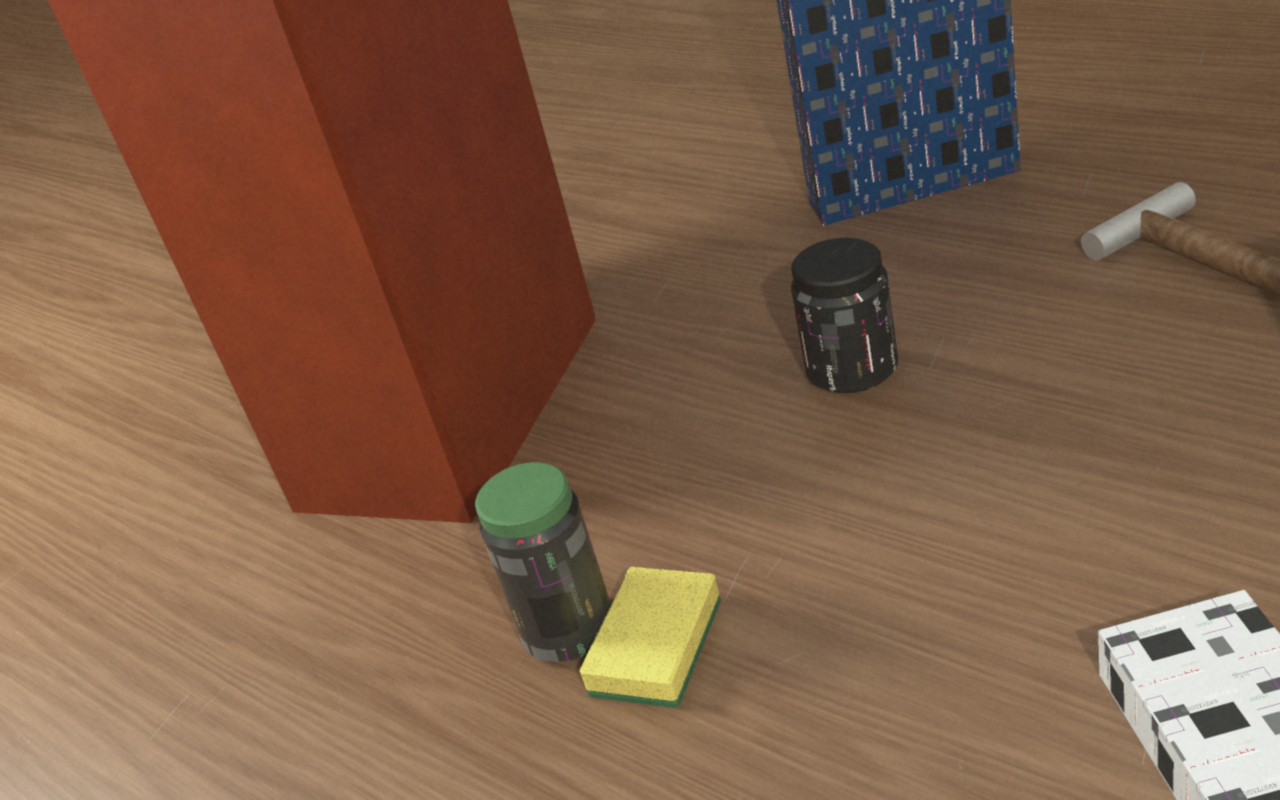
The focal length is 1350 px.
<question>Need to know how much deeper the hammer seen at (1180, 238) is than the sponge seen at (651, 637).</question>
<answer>about 25.2cm</answer>
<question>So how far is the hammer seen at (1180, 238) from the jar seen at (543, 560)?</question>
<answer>about 63.3cm</answer>
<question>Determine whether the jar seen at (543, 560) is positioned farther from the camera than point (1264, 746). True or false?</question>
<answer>true</answer>
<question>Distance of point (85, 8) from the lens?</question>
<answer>about 87.4cm</answer>
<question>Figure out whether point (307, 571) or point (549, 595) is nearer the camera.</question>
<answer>point (549, 595)</answer>
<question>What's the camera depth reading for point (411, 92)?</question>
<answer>about 96.8cm</answer>
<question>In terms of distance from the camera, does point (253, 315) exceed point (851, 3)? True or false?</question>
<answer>false</answer>
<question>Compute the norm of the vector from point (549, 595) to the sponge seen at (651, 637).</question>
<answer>about 7.3cm</answer>
